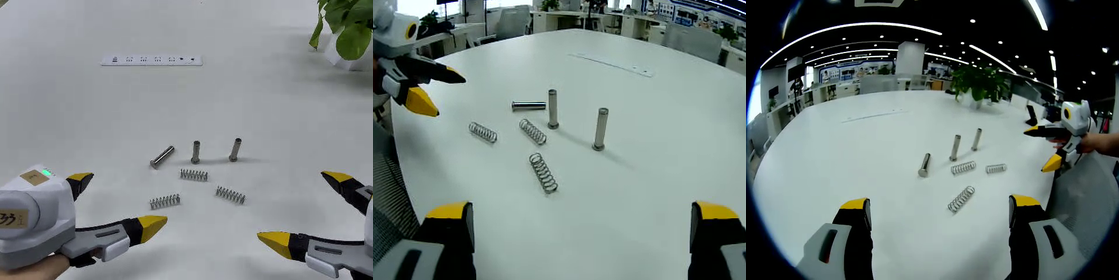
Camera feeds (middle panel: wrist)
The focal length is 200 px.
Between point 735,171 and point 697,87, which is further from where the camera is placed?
point 697,87

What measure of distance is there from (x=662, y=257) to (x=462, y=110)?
378 mm

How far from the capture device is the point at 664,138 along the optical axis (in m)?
0.271

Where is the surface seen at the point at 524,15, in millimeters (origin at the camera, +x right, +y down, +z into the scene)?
(-528, -1665, 2225)

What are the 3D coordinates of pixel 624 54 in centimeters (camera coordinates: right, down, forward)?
(23.9, -31.7, 64.9)

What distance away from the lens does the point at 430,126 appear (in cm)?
29.5

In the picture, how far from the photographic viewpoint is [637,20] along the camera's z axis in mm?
4102

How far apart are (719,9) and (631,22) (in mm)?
3904

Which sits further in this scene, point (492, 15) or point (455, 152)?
point (492, 15)

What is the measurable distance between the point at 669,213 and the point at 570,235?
10.5cm

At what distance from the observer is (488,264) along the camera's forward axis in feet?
0.459

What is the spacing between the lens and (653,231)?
161mm

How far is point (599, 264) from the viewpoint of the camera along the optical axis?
5.62 inches

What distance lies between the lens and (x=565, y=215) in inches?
7.24

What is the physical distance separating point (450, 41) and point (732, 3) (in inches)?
314.09

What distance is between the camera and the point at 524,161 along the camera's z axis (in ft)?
0.795

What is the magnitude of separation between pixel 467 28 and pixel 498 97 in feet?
6.804

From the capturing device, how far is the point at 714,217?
0.069m

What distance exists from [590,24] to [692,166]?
3896 mm

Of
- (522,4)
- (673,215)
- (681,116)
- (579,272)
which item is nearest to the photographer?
(579,272)

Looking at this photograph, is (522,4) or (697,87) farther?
(522,4)

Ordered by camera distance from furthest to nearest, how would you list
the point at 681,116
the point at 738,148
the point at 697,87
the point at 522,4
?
the point at 522,4 > the point at 697,87 > the point at 681,116 > the point at 738,148

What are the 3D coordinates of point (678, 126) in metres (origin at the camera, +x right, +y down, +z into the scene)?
(0.207, -0.019, 0.296)
